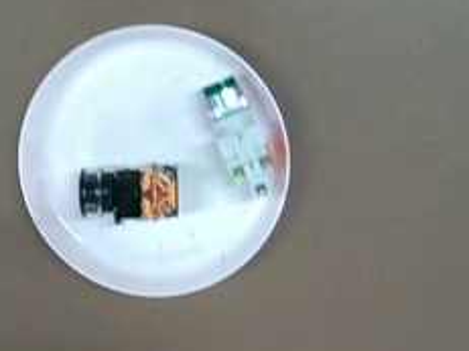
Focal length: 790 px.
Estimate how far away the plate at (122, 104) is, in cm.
54.9
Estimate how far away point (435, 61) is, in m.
0.534
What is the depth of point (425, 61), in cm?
53.4
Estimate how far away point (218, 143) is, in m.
0.517
